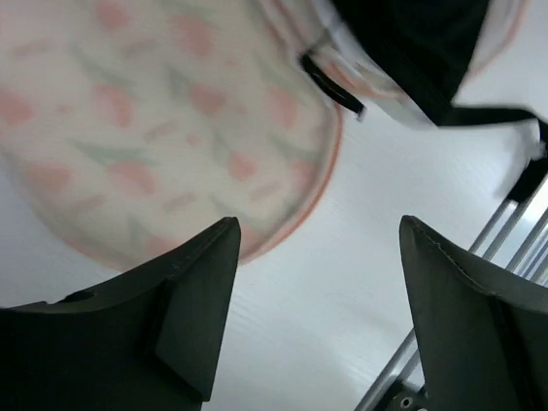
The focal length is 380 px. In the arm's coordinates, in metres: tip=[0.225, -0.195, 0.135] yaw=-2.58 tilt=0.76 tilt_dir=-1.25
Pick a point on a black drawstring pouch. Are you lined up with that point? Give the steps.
Black drawstring pouch: at (413, 2)
Going straight down, the gripper lands at: (282, 182)
Error right in the image ≈ 0.076 m
Error up in the image ≈ 0.112 m
Image right, in the arm's axes = (cos(yaw), sin(yaw)) = (cos(-2.58), sin(-2.58)) = (-0.846, -0.533)
Image up, in the arm's axes = (-sin(yaw), cos(yaw)) = (0.533, -0.846)
Move = error right · image right + error up · image up = 0.076 · (-0.846, -0.533) + 0.112 · (0.533, -0.846) = (-0.005, -0.135) m
Goal = tip + move = (0.225, -0.195) + (-0.005, -0.135) = (0.220, -0.330) m
Distance to move = √((-0.005)² + (-0.135)²) = 0.135 m
Lined up (within 0.02 m)? 0.135 ≥ 0.02, so no
